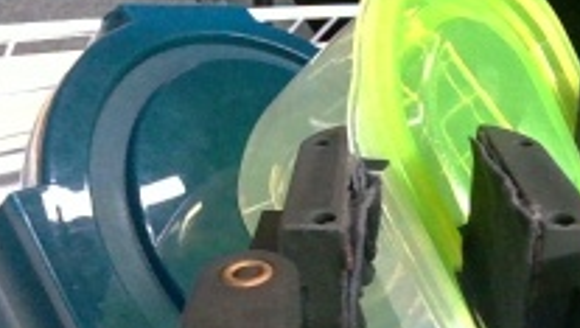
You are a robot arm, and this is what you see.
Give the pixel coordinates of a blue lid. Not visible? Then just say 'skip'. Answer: (x=130, y=189)
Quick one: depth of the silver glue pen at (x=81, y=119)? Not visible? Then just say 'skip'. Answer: skip
